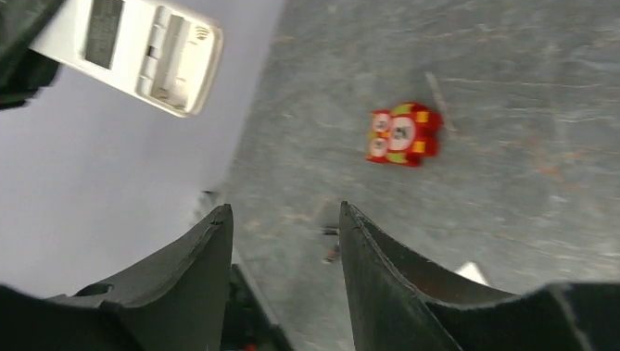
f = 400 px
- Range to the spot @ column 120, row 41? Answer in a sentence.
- The depth is 20.0 cm.
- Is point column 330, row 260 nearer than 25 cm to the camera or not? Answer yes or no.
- No.
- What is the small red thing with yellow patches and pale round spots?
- A colorful toy-like object
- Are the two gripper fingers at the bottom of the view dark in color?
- Yes, both gripper fingers are dark.
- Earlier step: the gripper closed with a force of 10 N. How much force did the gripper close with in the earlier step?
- 10 N
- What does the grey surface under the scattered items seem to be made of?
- Concrete or stone
